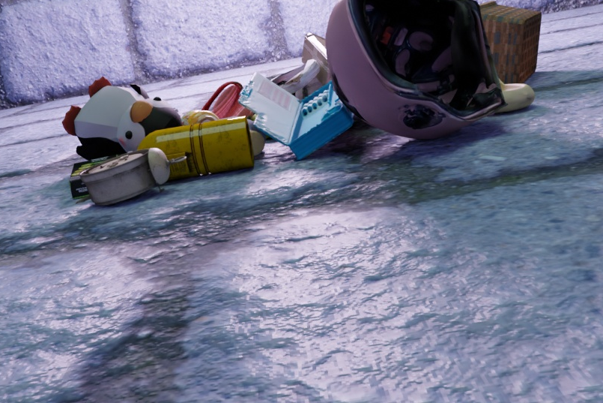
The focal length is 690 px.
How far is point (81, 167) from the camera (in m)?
0.97
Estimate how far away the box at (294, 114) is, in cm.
99.5
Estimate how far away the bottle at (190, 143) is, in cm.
91.6
